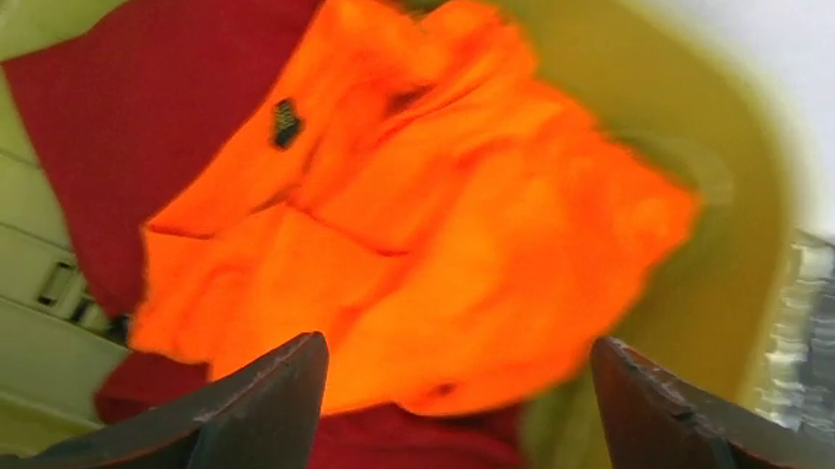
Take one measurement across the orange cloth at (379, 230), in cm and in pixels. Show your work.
Real span: about 19.3 cm
Edge pixels: (245, 122), (562, 377)
Span in pixels = sqrt((562 - 245)^2 + (377 - 122)^2) = 407 px
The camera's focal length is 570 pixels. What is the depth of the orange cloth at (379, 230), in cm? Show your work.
Depth = focal length * real span / span in pixels = 570 * 19.3 / 407 = 27.0 cm
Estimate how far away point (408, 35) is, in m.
0.24
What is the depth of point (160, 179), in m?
0.25
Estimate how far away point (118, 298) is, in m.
0.26
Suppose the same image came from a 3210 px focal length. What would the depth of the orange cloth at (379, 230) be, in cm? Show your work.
Depth = focal length * real span / span in pixels = 3210 * 19.3 / 407 = 152.2 cm
